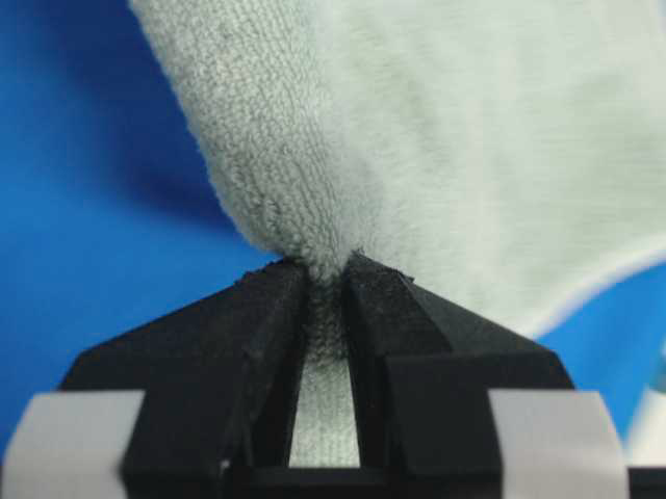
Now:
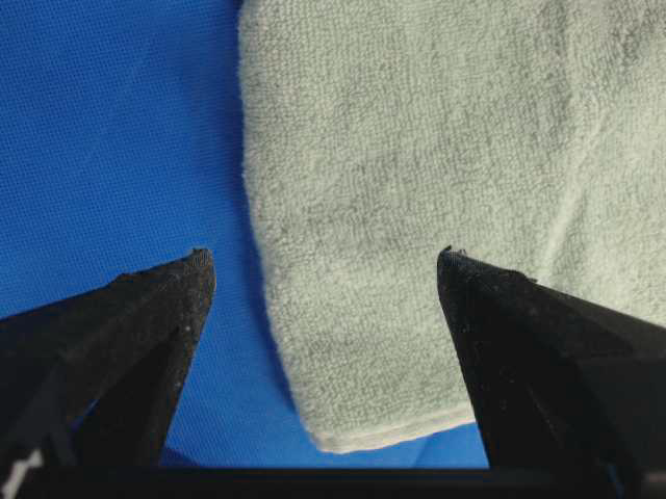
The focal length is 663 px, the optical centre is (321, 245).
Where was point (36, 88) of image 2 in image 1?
out of view
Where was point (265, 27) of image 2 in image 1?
out of view
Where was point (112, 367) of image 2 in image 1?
on the gripper
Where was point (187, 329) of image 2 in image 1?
on the gripper
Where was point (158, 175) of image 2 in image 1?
out of view
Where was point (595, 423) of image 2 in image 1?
on the gripper
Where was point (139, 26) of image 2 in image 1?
out of view
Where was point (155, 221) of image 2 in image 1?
out of view
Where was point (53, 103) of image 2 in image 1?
out of view
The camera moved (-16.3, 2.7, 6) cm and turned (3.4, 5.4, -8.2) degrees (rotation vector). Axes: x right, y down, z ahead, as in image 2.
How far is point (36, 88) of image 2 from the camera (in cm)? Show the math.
In image 1: out of view, so can't triangulate
Depth by eye ~ 23.6 cm
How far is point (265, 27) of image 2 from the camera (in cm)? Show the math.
In image 1: out of view, so can't triangulate
Depth by eye ~ 22.4 cm
